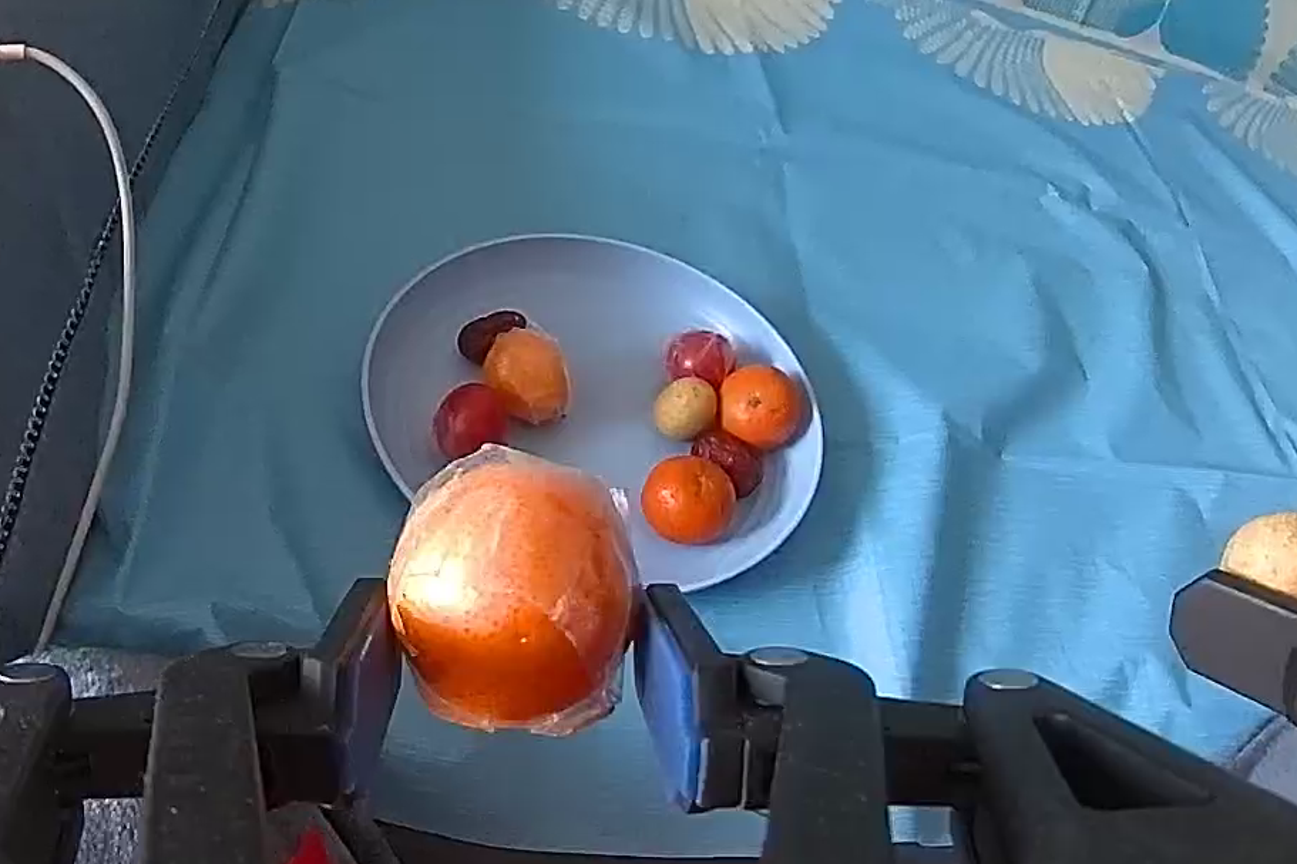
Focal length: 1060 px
[request] So to get the largest orange @ (510, 578) to the pale blue plate @ (612, 302), are we moving it closer to the camera or farther from the camera?
A. farther
B. closer
[reply] A. farther
[request] Someone wants to drag the blue cloth @ (1079, 346) to the largest orange @ (510, 578). Do they drag it right or left in the picture?
A. right
B. left
[reply] B. left
[request] Is the largest orange @ (510, 578) narrow enough to go between the gripper's fingers at their full opening of 2.9 inches?
A. Yes
B. No
[reply] A. Yes
[request] To get to the blue cloth @ (1079, 346), which way along the depth axis does the largest orange @ (510, 578) move, closer to the camera or farther from it?
A. closer
B. farther
[reply] B. farther
